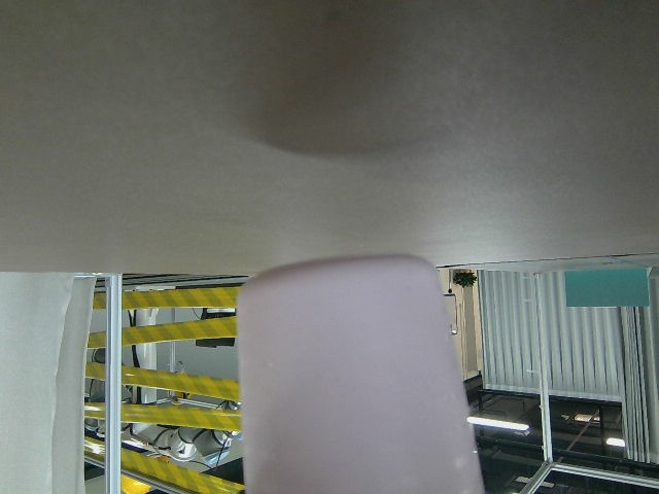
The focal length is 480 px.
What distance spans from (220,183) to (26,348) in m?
1.150

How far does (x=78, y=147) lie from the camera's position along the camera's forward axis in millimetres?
115

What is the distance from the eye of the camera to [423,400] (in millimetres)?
118

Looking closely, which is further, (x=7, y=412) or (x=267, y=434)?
(x=7, y=412)

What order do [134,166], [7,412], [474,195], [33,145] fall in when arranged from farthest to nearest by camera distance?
1. [7,412]
2. [474,195]
3. [134,166]
4. [33,145]

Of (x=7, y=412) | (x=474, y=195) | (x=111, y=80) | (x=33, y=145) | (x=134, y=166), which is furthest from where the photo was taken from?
(x=7, y=412)

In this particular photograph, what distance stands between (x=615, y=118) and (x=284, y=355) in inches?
3.77

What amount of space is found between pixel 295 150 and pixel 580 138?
0.239 ft

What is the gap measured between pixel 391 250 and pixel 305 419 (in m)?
0.332

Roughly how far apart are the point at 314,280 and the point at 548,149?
0.241ft

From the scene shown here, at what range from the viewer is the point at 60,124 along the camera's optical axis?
3.89 inches

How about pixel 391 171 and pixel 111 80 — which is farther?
pixel 391 171

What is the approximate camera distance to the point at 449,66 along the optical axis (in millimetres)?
79

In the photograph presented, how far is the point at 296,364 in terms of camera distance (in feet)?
0.396

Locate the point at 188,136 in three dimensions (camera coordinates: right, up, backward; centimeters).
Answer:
(-3.2, 2.6, -10.9)

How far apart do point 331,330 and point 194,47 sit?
0.242 ft

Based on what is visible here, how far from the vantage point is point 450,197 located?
195mm

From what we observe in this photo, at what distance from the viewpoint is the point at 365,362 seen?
0.117 m

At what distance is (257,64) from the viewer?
76mm

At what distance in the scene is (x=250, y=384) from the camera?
0.419 ft

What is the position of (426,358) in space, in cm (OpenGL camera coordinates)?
(2.5, -2.8, -12.2)

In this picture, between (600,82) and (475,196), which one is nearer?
(600,82)

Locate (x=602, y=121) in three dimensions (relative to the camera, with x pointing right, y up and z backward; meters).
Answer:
(0.063, 0.029, -0.110)
